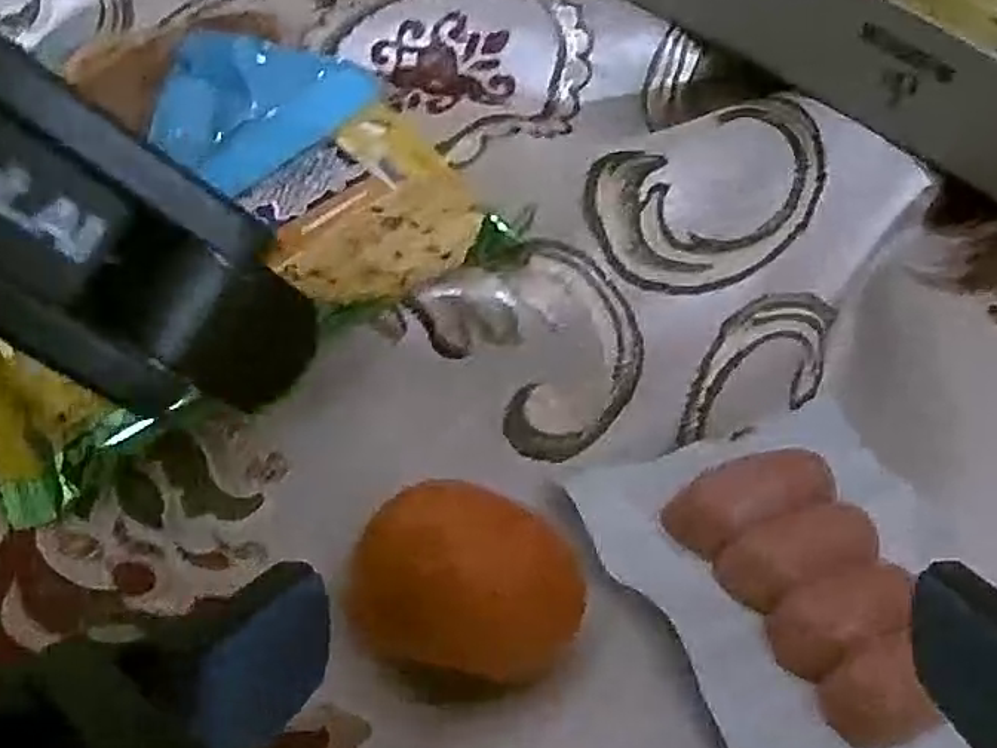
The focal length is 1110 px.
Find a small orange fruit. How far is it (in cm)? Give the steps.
Position in the image: (457, 578)
Endpoints: (354, 555), (585, 607)
Apparent size = sqrt((585 - 354)**2 + (607 - 555)**2) = 237 px
Physical size ~ 3.8 cm
Depth = focal length * physical size / apparent size = 1110 * 3.8 / 237 = 17.8 cm
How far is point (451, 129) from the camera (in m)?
0.242
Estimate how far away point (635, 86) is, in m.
0.284
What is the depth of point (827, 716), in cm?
17.8
